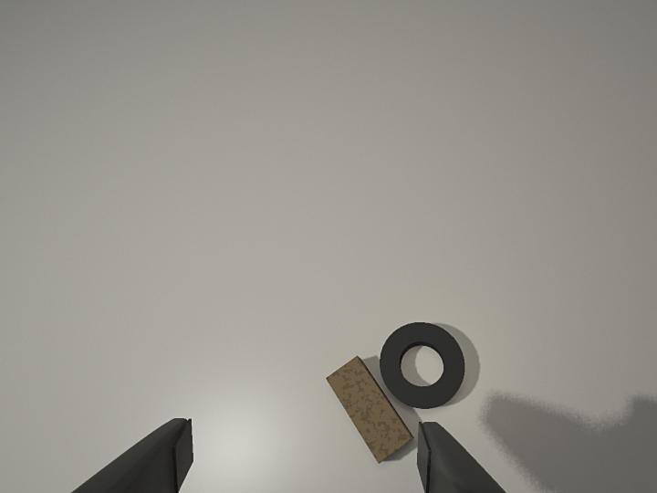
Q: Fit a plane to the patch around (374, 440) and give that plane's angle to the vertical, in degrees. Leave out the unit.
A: 90
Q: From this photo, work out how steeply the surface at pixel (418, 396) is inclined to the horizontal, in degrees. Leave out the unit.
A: 0
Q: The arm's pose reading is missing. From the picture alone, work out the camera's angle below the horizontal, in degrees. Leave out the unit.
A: 65
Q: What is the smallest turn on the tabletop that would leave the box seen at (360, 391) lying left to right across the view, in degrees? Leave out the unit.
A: 57
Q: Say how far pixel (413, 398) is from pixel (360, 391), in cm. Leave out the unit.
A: 4
